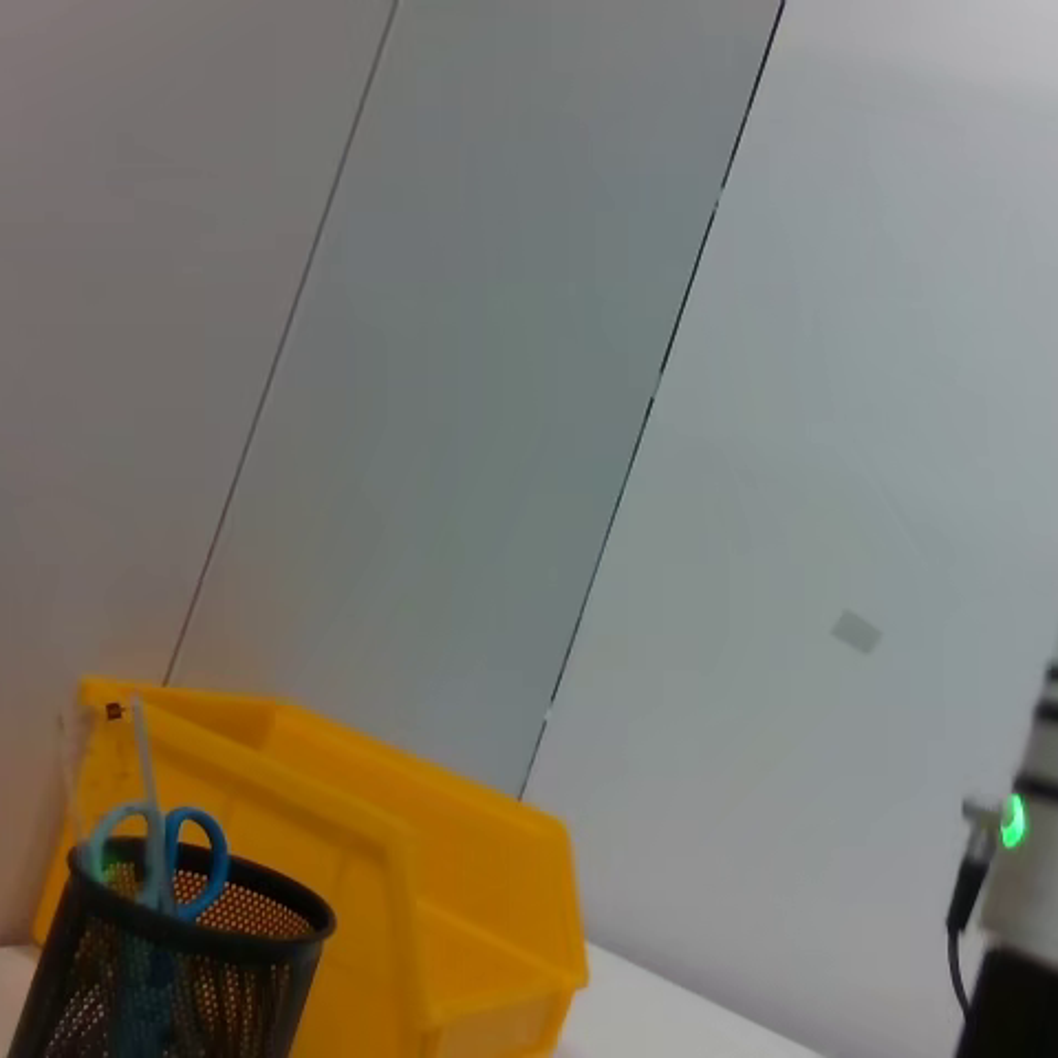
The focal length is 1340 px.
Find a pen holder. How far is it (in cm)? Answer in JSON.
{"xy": [164, 959], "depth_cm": 37.2}
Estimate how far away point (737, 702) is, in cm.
94.5
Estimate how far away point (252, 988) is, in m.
0.383
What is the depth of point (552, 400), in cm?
88.5
